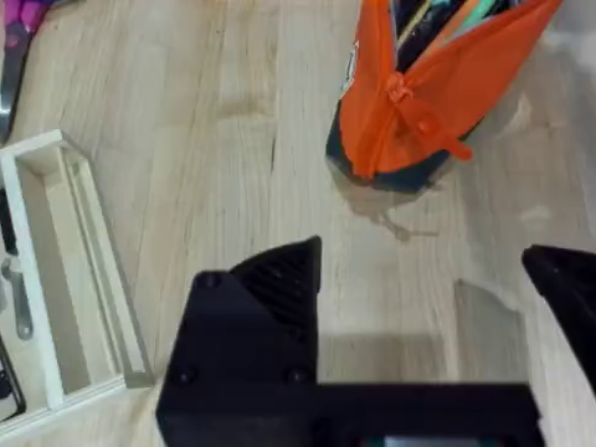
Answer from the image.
How far from the surface at (x=406, y=323) is the bag located at (x=432, y=92) (inches)? Number only. -> 5.9
What's the depth to the surface at (x=587, y=91) (inches)? Number only. -> 13.7
Could you estimate how far the surface at (x=309, y=34) is from the camera (inches)? Number only. -> 15.2
which one is more distant the surface at (x=5, y=286) or the surface at (x=3, y=430) -> surface at (x=5, y=286)
Hey, which is nearer the camera, the surface at (x=0, y=347) or the surface at (x=57, y=126)? -> surface at (x=0, y=347)
Camera-to-bag located at (x=432, y=92) range (inches)? Number only. -> 10.8
